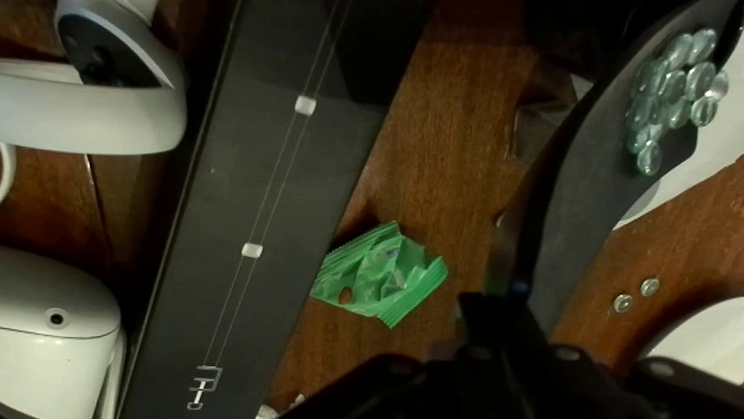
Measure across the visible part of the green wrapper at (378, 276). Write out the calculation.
Physical size ≈ 6.9 cm
Endpoints: (351, 312), (408, 238)
Size in pixels = √((408 - 351)² + (312 - 238)²) = 93 px
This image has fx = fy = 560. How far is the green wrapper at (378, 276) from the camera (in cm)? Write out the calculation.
Distance from the camera = focal length · physical size / size in pixels = 560 · 6.9 / 93 = 41.5 cm
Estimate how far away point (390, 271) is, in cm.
40.8
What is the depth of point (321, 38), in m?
0.265
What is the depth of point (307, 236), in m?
0.320
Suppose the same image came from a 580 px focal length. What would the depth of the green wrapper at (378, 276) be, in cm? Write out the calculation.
Distance from the camera = focal length · physical size / size in pixels = 580 · 6.9 / 93 = 43.0 cm
